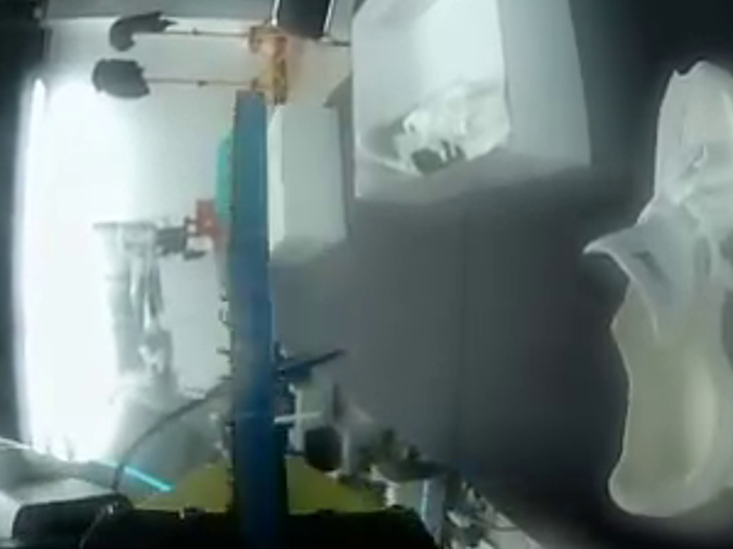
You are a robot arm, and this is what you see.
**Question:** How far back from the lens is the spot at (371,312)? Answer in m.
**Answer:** roughly 0.967 m

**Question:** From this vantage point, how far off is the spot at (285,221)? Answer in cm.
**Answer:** roughly 108.9 cm

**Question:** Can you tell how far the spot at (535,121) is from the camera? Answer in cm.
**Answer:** roughly 41.7 cm

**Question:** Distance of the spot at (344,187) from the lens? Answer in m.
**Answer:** roughly 1.105 m

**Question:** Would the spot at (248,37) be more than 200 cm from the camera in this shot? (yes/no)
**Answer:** yes

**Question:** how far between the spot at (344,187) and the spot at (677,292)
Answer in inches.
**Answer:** roughly 36.2 in

